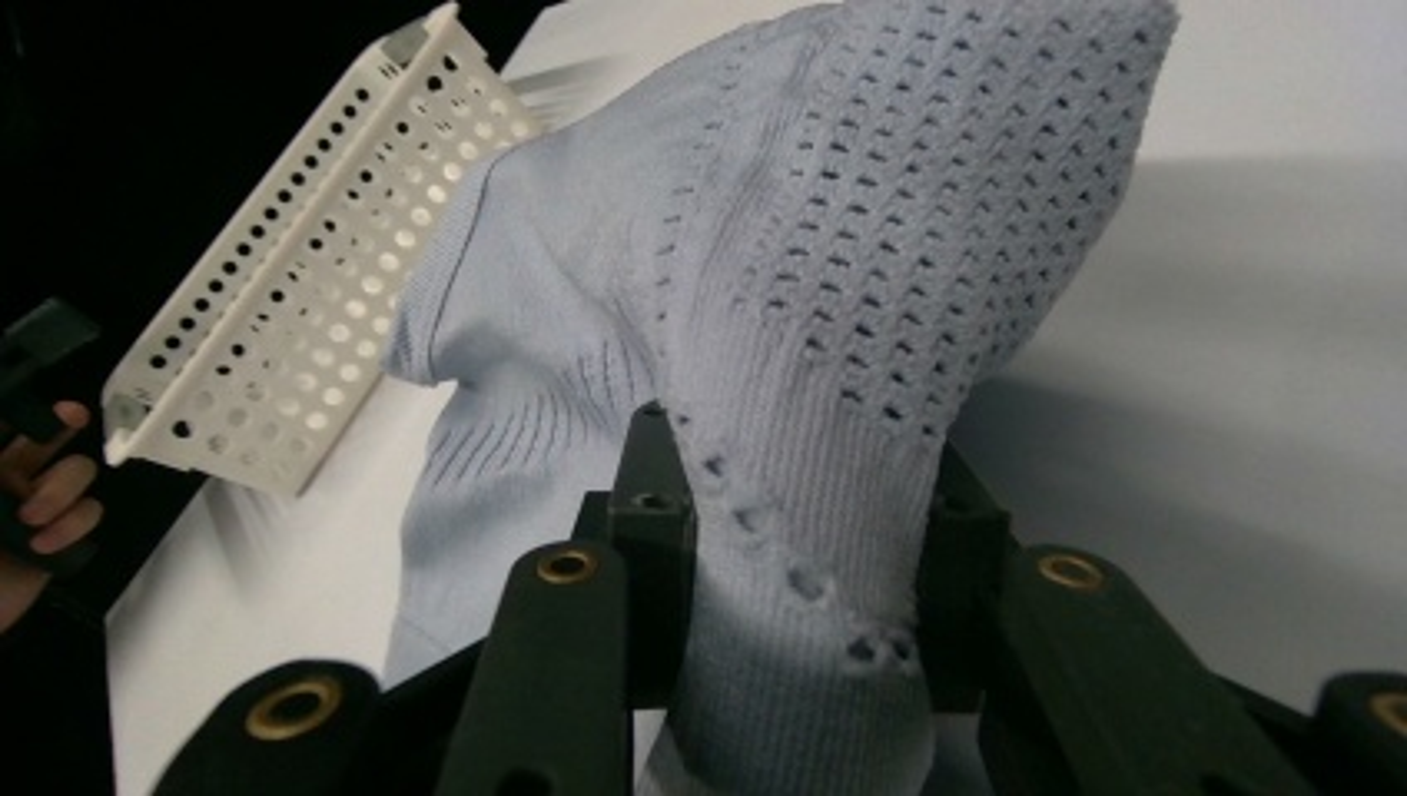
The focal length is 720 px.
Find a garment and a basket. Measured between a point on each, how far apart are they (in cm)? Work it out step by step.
Garment: pixel (778, 250), depth ≈ 7.5 cm
Basket: pixel (247, 373), depth ≈ 32.7 cm
Difference in the image plane ≈ 21.5 cm
Depth difference = 32.7 - 7.5 = 25.2 cm
Straight-line distance = √(difference in the image plane² + depth difference²) = √(21.5² + 25.2²) = 33.1 cm
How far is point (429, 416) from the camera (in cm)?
31.6
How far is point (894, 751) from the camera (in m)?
0.07
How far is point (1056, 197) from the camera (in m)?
0.07
